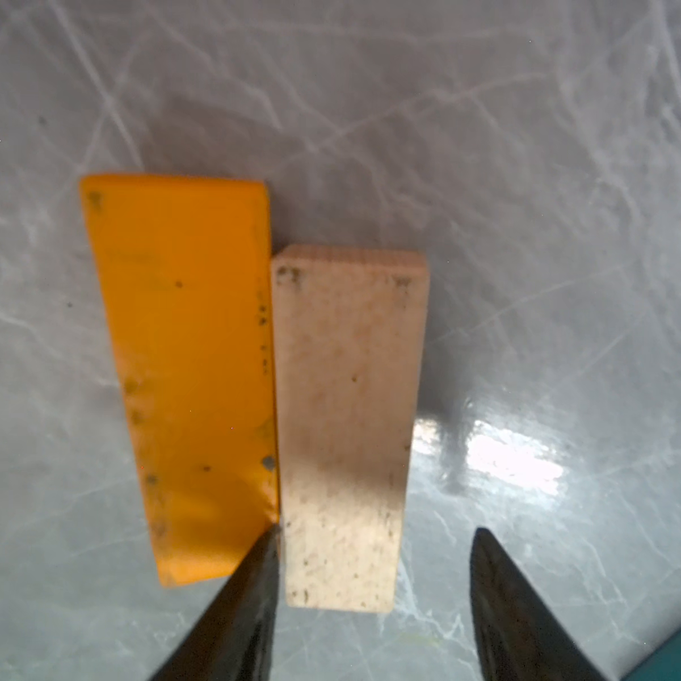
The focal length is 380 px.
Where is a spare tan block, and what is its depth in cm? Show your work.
Pixel: (347, 412)
Opposite edges: (277, 425), (412, 433)
Apparent span = sqrt((412 - 277)**2 + (433 - 425)**2) = 135 px
Physical span ~ 2.8 cm
Distance from the camera = focal length * physical span / apparent span = 380 * 2.8 / 135 = 7.9 cm
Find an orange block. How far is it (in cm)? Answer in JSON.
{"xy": [188, 365], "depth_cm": 7.5}
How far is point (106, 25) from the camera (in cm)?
6.8
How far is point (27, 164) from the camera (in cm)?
7.6
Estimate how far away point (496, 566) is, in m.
0.08
